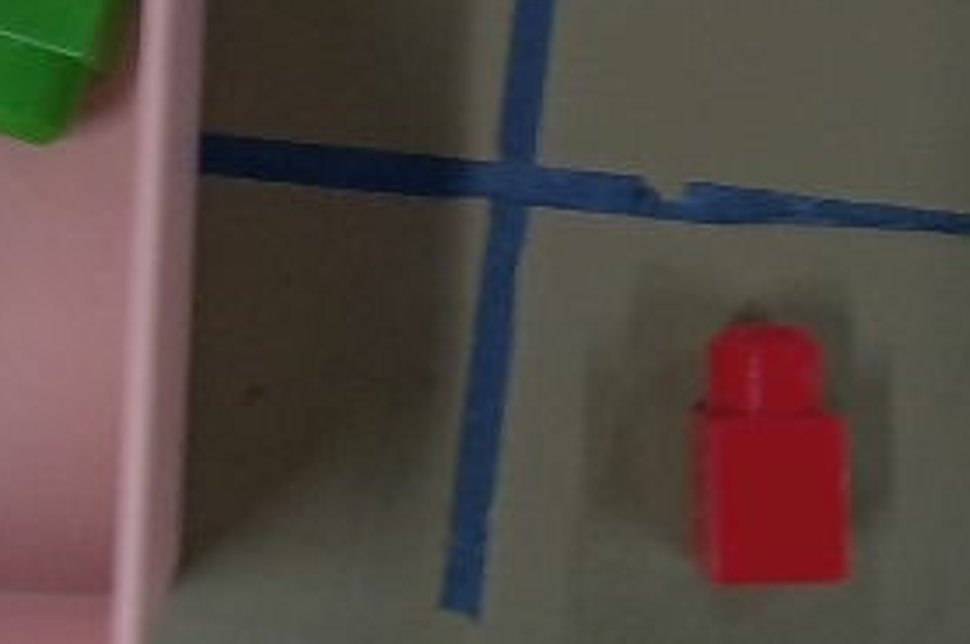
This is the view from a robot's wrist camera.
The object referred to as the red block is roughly 58 mm long.
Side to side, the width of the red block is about 33 mm.
